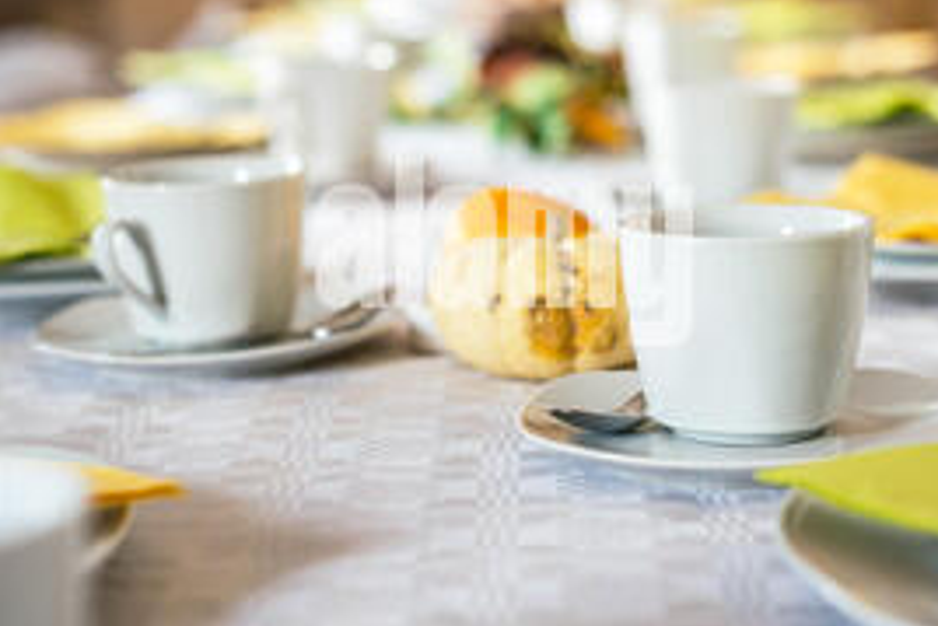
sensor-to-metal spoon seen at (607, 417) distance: 973 mm
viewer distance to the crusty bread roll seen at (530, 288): 1086 mm
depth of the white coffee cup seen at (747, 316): 954 mm
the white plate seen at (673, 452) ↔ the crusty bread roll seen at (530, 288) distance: 151 mm
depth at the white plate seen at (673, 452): 953 mm
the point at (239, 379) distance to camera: 1113 mm
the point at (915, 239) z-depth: 1252 mm
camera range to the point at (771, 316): 954 mm
